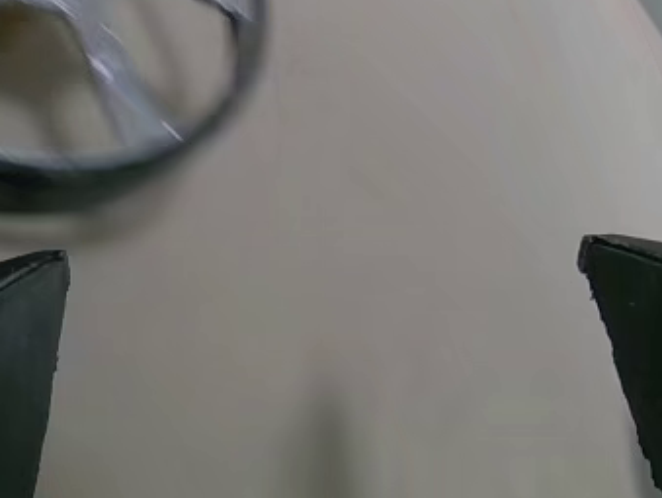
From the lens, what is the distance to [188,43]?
0.169 m

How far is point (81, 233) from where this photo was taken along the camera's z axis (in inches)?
5.20

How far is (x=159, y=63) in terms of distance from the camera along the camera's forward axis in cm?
16.0

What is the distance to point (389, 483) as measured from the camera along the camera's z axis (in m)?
0.183

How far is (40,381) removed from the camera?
0.294ft

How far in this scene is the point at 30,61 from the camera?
5.28 inches

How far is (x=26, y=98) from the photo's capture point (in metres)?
0.131

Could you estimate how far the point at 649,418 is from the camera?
9.3cm

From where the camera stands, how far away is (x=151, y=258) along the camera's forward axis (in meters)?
0.144
